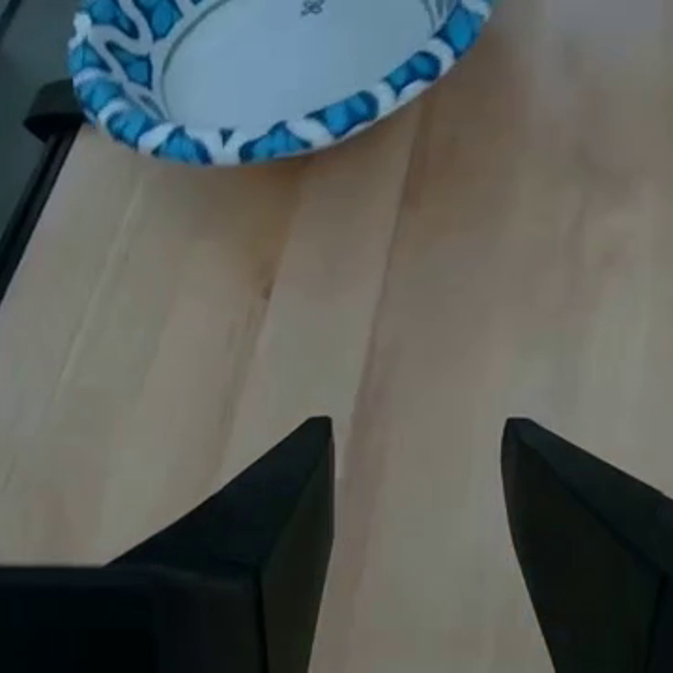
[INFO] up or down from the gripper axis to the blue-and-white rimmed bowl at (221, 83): up
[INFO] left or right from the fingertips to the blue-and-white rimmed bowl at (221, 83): left
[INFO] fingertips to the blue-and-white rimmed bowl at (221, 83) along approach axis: 21.5 centimeters
